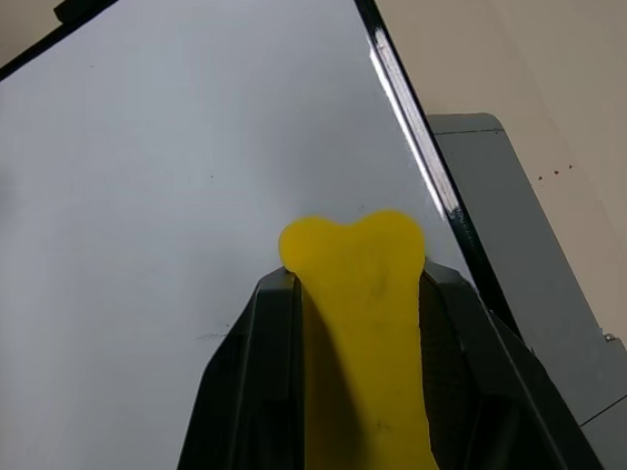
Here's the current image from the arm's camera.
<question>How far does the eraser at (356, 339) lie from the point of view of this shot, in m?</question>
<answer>0.088 meters</answer>
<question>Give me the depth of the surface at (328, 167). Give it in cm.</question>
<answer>12.0 centimeters</answer>
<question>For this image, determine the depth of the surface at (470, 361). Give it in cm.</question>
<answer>6.3 centimeters</answer>
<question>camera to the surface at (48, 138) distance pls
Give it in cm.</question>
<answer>15.3 centimeters</answer>
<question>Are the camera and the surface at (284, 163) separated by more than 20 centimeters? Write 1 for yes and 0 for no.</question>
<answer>0</answer>
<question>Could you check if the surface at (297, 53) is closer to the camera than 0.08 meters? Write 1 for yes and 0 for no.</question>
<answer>0</answer>
